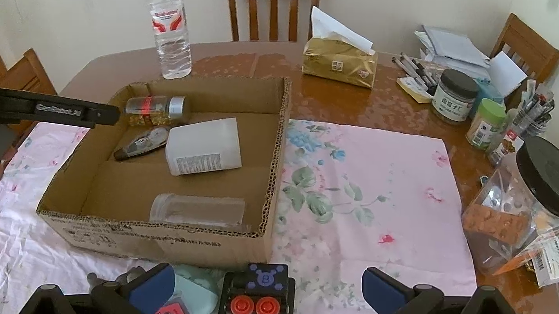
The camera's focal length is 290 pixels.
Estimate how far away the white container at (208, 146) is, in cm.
32.5
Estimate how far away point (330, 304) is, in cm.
26.5
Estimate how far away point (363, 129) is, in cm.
41.1
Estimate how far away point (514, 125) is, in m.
0.309
